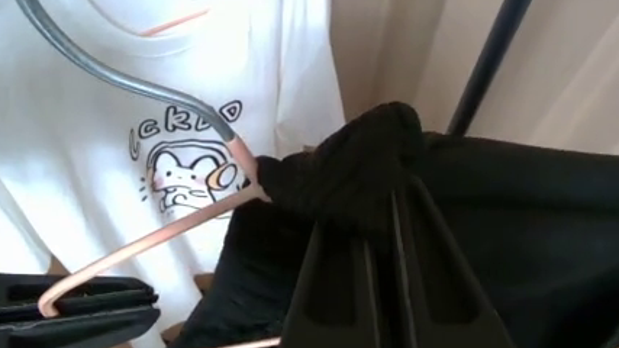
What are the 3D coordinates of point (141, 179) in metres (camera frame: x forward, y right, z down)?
(0.630, -0.219, 0.007)

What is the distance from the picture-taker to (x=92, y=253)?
660 mm

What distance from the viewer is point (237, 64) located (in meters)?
0.555

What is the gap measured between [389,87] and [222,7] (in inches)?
19.91

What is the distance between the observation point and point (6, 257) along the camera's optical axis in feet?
1.925

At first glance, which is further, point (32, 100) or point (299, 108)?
point (299, 108)

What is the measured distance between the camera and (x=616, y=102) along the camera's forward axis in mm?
770

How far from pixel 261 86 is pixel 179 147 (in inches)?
5.18

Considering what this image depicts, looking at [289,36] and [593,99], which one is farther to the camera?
[593,99]

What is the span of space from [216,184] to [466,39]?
0.474 meters

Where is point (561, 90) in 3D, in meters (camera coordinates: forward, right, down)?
(0.785, 0.435, -0.144)

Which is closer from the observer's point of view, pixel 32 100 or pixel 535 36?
pixel 32 100

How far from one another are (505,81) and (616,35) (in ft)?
0.614

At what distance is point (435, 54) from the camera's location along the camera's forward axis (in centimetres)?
82.3

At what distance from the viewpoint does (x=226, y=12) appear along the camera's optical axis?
49.7cm

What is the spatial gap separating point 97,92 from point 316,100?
0.281 meters

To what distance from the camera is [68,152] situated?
542mm

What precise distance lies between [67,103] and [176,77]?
0.112 m

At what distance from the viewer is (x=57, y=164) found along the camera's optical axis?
542 mm

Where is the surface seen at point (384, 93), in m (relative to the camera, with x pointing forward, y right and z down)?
(0.945, 0.154, -0.161)

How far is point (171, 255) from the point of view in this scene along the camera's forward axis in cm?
79.0
